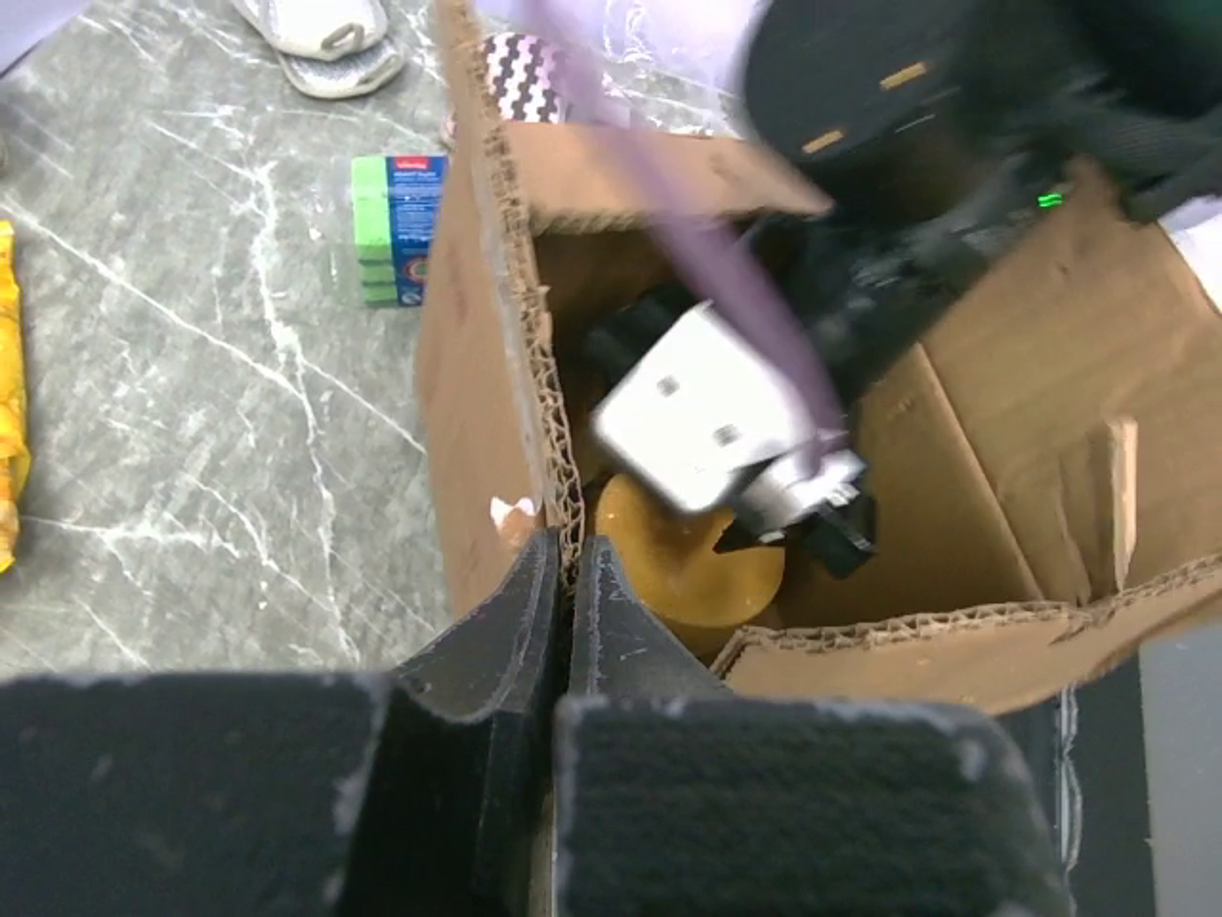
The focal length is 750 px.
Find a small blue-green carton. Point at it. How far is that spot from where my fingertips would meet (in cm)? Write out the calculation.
Where the fingertips would meet: at (578, 552), depth ≈ 14.9 cm
Small blue-green carton: at (398, 230), depth ≈ 44.6 cm
Forward = object depth - fingertip depth = 44.6 - 14.9 = 29.7 cm
Right of the fingertips ≈ -12.0 cm
Down from the fingertips ≈ -15.7 cm
Distance = sqrt(forward^2 + right^2 + down^2) = sqrt(29.7^2 + (-12.0)^2 + (-15.7)^2) = 35.7 cm
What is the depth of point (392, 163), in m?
0.469
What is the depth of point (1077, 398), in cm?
26.5
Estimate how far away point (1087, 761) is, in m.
0.435
